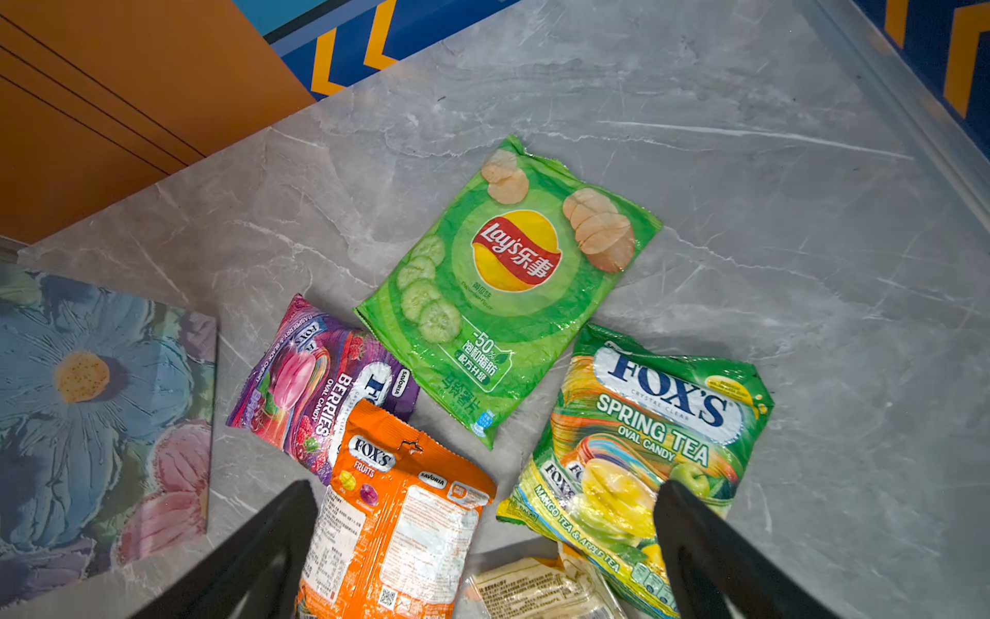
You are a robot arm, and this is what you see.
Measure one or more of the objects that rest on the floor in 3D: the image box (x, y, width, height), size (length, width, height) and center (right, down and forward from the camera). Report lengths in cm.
1. green chip bag: [356, 136, 306, 313]; [22.4, 16.2, 3.0]; [0.7, -3.2, 30.9] cm

